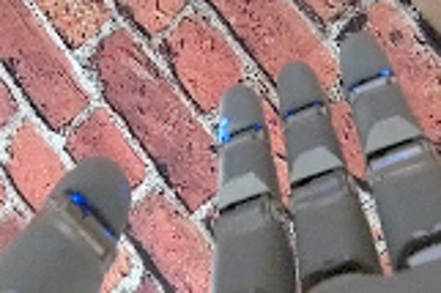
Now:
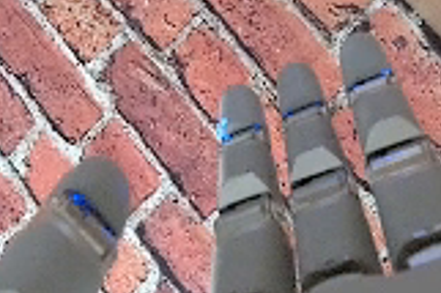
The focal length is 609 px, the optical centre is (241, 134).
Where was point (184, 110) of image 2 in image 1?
[174, 100]
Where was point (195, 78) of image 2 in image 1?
[185, 67]
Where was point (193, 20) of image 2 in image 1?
[184, 8]
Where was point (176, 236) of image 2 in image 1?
[161, 230]
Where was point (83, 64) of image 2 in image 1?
[71, 50]
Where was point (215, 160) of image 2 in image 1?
[205, 154]
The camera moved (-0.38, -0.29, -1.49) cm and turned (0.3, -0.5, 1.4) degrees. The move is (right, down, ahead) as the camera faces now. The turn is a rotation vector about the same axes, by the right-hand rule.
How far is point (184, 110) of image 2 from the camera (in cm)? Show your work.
Match in image 1: (174, 100)
Lens distortion: small
Corrected for the turn = (174, 100) rotated by (-0.3, 0.5, -1.4) degrees = (179, 105)
Shift in x = 179 − 184 = -5 px, too small to triangulate
Depth ≈ 62.5 cm
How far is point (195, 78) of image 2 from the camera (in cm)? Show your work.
Match in image 1: (185, 67)
Lens distortion: small, but non-square pixels can throw off triangulation
Depth ≈ 62.4 cm
